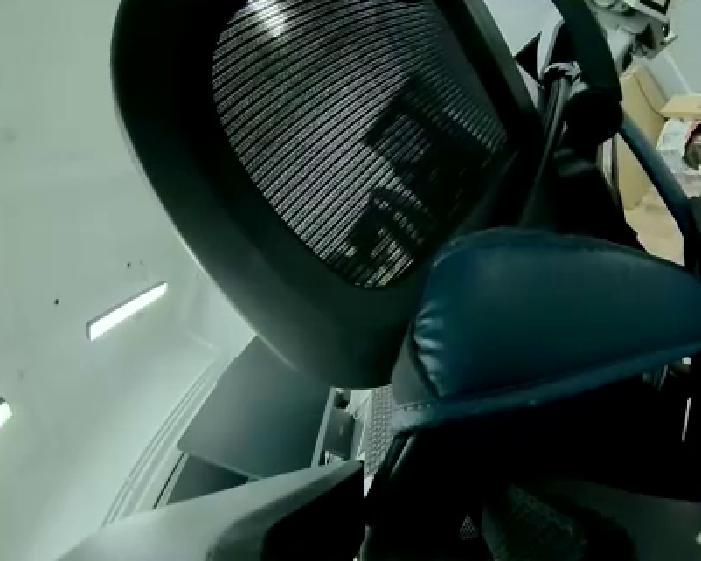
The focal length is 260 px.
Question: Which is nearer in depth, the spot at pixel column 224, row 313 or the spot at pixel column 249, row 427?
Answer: spot at pixel column 249, row 427

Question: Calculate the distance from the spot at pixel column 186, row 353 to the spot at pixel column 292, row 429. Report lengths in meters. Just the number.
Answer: 3.89

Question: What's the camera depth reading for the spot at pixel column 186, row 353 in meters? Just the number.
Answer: 3.68

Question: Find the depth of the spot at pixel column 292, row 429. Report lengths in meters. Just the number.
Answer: 0.60

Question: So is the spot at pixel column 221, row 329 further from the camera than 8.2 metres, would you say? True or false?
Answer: false

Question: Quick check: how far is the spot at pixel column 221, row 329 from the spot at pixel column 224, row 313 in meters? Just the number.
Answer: 0.27

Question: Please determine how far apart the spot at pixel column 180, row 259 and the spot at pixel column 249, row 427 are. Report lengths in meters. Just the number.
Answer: 3.80

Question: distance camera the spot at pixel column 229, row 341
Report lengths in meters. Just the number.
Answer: 3.92

